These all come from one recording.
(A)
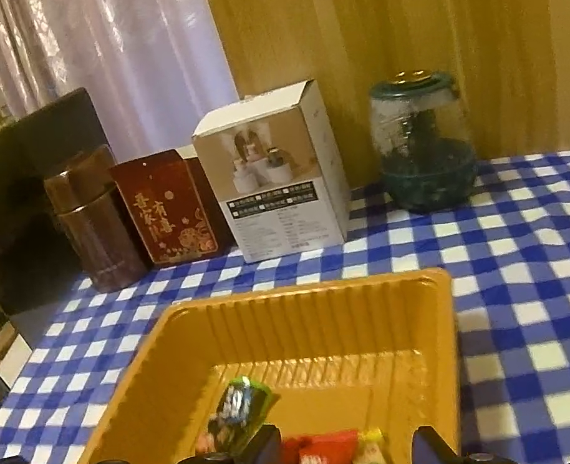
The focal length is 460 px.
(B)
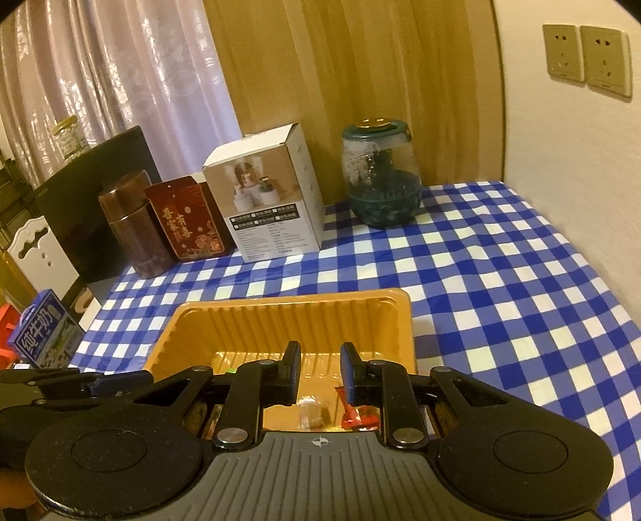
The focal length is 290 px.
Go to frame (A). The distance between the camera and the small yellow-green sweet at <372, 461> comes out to 28 cm.
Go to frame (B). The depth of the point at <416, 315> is 33 cm.
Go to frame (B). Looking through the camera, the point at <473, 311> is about 32 cm away.
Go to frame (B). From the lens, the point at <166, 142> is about 126 cm away.
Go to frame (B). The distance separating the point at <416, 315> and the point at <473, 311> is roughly 7 cm.
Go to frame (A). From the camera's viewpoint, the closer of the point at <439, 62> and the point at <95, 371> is the point at <95, 371>.
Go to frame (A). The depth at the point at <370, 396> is 35 cm.
